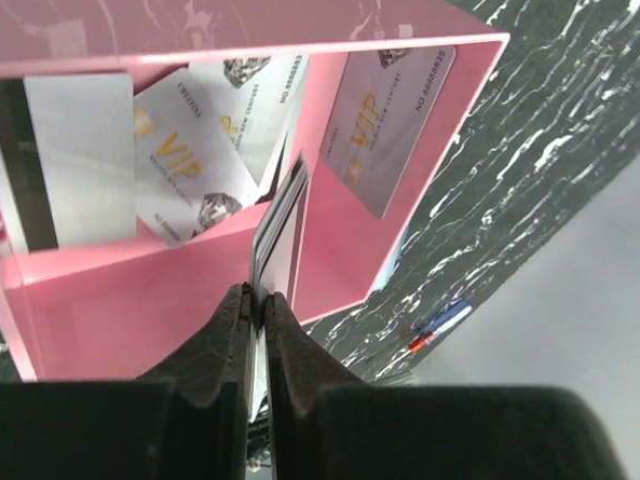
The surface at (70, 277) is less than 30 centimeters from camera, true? yep
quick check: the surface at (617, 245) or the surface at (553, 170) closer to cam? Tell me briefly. Pretty sure it's the surface at (553, 170).
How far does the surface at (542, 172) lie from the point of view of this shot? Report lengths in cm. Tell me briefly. I'd estimate 48.0 centimeters.
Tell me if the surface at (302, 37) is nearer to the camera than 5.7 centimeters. nope
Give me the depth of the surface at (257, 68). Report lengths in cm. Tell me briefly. The camera is 19.0 centimeters from the surface at (257, 68).
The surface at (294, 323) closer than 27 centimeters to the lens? yep
